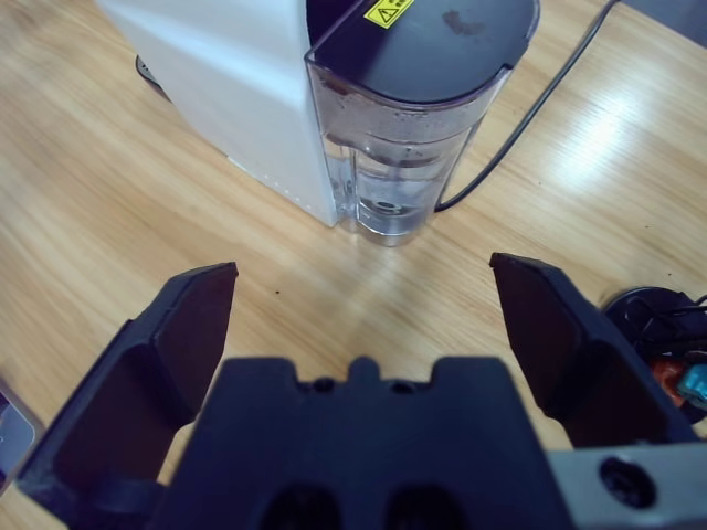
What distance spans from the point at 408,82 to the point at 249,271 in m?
0.21

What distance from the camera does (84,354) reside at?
0.880 ft

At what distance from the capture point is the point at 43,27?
36.5 cm

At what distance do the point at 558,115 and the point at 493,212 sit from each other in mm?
130

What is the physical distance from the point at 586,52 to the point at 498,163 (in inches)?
6.98

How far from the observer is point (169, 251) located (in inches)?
11.48

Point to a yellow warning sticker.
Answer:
(381, 12)

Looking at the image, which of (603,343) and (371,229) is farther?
(371,229)

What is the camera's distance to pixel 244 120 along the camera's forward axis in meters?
0.21

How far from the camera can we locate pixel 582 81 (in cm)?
33.4

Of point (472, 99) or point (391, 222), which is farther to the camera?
point (391, 222)

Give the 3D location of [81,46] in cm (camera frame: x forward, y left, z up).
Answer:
(35.5, 31.8, 26.4)

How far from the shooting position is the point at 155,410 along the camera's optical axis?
0.08m

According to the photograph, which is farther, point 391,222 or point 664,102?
point 664,102

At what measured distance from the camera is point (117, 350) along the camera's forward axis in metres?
0.07

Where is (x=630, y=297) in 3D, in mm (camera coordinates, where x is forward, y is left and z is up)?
(269, -221, -14)

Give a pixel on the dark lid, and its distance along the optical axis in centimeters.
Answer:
[425,40], 13.4 centimeters

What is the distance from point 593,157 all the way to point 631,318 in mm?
156

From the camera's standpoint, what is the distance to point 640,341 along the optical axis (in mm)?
256
